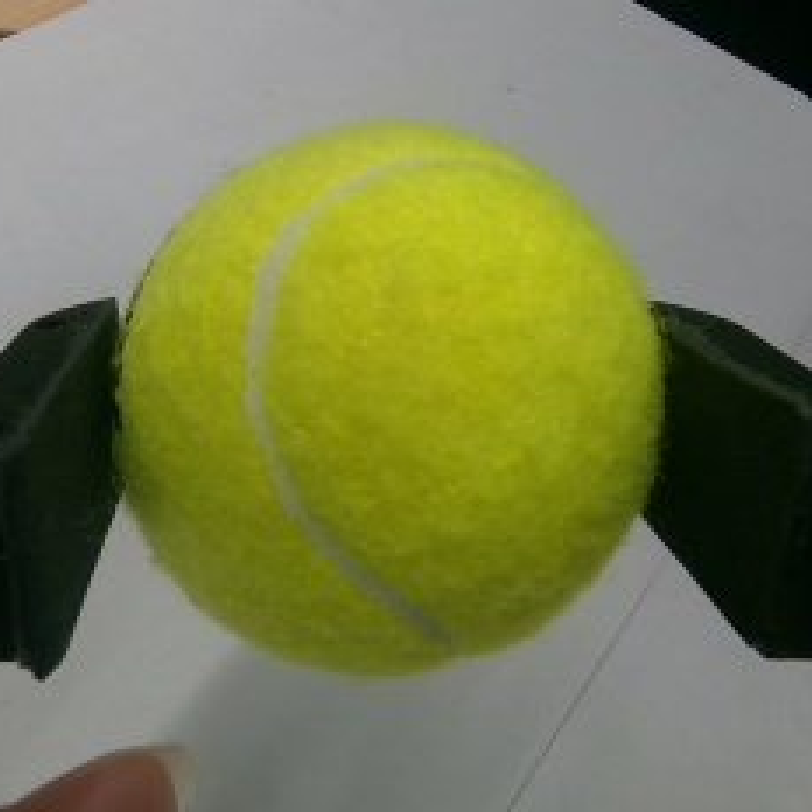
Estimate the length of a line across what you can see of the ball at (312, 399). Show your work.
Real size ≈ 6.7 cm
Endpoints: (120, 399), (659, 399)
Apparent size = 659 − 120 = 539 px
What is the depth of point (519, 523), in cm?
8.3
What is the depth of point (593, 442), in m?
0.085
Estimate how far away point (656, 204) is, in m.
0.296
